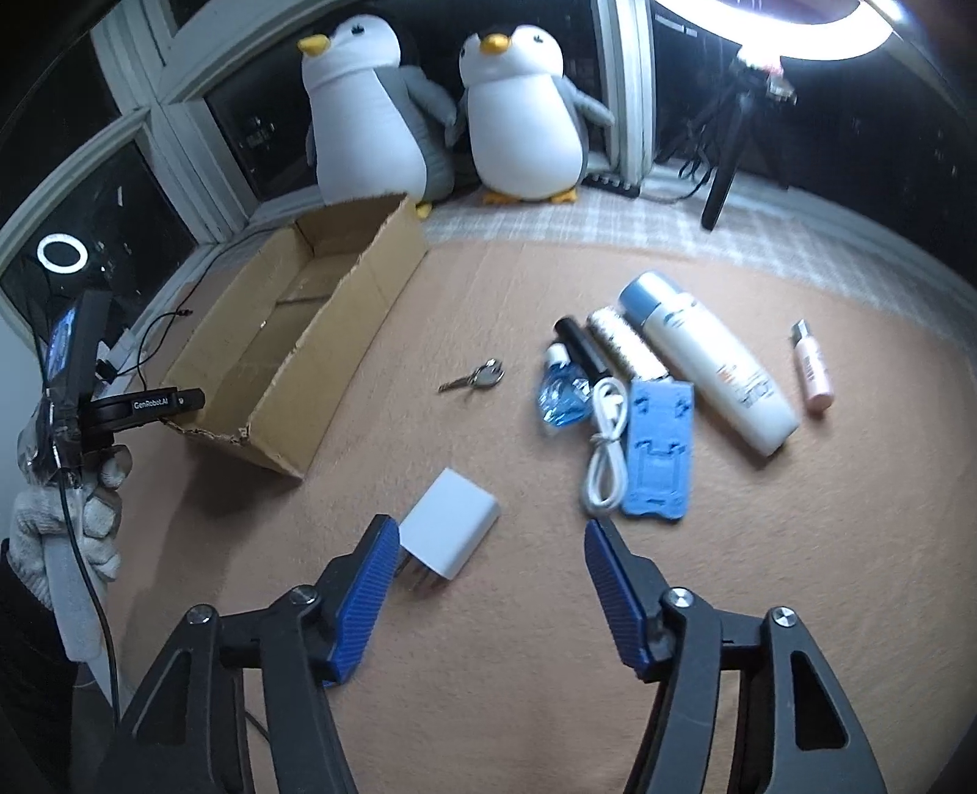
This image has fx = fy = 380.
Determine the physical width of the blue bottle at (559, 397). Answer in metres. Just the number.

0.032

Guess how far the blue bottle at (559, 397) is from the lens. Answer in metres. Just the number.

0.217

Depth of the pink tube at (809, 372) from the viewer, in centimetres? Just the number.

18.7

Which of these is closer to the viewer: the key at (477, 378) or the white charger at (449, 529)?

white charger

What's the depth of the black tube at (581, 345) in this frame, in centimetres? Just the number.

23.0

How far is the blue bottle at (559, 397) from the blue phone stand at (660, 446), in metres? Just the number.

0.065

